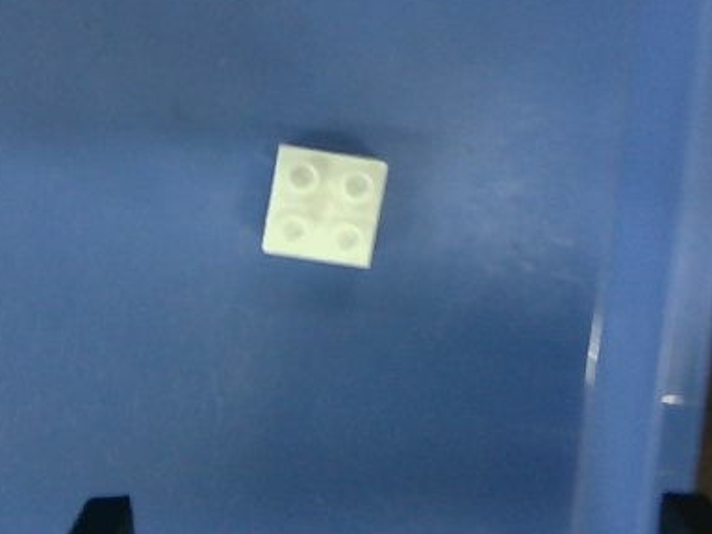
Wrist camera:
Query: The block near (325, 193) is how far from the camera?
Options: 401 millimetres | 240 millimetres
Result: 240 millimetres
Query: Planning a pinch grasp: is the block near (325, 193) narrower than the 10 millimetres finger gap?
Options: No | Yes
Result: No
